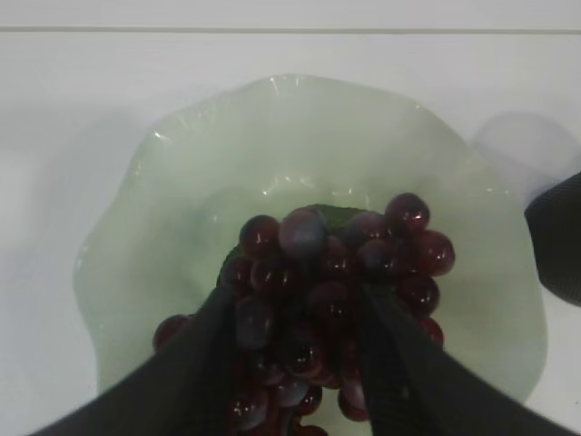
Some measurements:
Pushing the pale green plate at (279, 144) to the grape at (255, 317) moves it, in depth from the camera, closer
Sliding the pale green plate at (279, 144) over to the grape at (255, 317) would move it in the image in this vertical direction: down.
